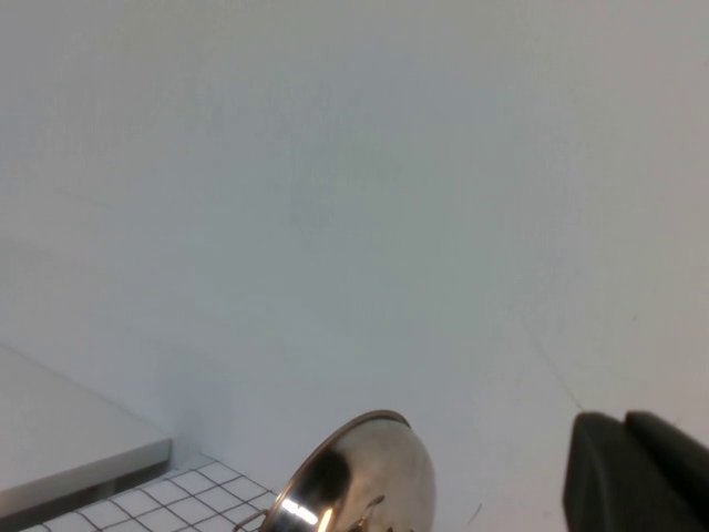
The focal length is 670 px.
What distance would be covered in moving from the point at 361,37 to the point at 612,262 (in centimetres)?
30.6

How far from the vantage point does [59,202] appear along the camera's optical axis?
0.931m

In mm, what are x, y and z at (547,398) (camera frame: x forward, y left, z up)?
(584, -169, -102)

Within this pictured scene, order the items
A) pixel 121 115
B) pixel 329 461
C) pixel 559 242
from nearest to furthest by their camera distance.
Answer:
pixel 329 461, pixel 559 242, pixel 121 115

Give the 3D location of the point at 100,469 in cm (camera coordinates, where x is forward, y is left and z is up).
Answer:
(80.5, 30.0, -22.5)

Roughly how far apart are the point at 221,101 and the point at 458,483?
1.550 feet

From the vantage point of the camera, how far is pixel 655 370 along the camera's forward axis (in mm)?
528

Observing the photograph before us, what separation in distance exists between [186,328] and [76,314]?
0.706 feet

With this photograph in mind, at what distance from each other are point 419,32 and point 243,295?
0.345 m

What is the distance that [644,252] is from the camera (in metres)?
0.525

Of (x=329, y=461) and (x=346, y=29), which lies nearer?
(x=329, y=461)

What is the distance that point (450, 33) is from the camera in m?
0.587

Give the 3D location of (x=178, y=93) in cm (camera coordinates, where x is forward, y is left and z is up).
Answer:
(77.4, 19.9, 21.4)

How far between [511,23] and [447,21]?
0.057 m

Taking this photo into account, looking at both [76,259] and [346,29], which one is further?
[76,259]

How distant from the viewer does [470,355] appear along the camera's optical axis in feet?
2.041

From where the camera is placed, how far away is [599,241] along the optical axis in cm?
54.3

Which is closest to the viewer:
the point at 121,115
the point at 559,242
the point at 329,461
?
the point at 329,461

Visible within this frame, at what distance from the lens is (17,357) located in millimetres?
1060

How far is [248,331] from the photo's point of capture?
30.45 inches

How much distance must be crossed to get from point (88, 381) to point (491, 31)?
2.349 ft

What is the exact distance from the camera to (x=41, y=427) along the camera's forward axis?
863 mm
